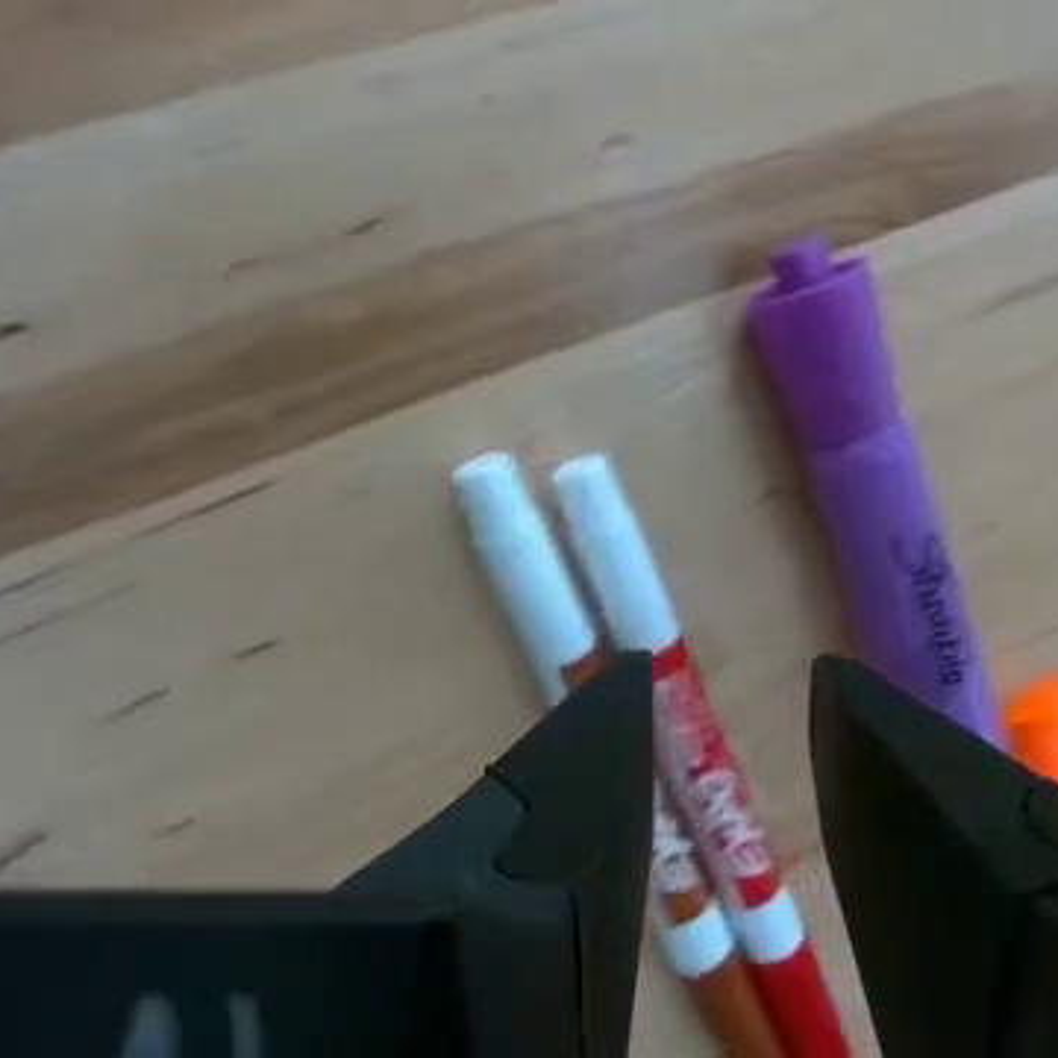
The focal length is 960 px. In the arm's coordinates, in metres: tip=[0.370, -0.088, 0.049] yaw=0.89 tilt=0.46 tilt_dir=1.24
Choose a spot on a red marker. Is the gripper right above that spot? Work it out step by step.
Red marker: at (700, 768)
Spot straight below the gripper: (624, 623)
Offset right in the picture ≈ 0.012 m
Offset up in the picture ≈ -0.025 m
Picture right, in the arm's axes = (cos(yaw), sin(yaw)) = (cos(0.89), sin(0.89)) = (0.629, 0.777)
Picture up, in the arm's axes = (-sin(yaw), cos(yaw)) = (-0.777, 0.629)
Move = offset right * picture right + offset up * picture up = 0.012 * (0.629, 0.777) + (-0.025) * (-0.777, 0.629) = (0.027, -0.006) m
Target = tip + move = (0.370, -0.088) + (0.027, -0.006) = (0.397, -0.094) m
Length of the move = sqrt(0.027^2 + (-0.006)^2) = 0.028 m
Lined up (within 0.02 m)? 0.028 >= 0.02, so no
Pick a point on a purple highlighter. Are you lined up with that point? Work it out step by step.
Purple highlighter: at (812, 310)
Spot straight below the gripper: (624, 623)
Offset right in the picture ≈ 0.026 m
Offset up in the picture ≈ 0.046 m
Picture right, in the arm's axes = (cos(yaw), sin(yaw)) = (cos(0.89), sin(0.89)) = (0.629, 0.777)
Picture up, in the arm's axes = (-sin(yaw), cos(yaw)) = (-0.777, 0.629)
Move = offset right * picture right + offset up * picture up = 0.026 * (0.629, 0.777) + 0.046 * (-0.777, 0.629) = (-0.019, 0.049) m
Target = tip + move = (0.370, -0.088) + (-0.019, 0.049) = (0.351, -0.039) m
Length of the move = sqrt((-0.019)^2 + 0.049^2) = 0.053 m
Lined up (within 0.02 m)? 0.053 >= 0.02, so no
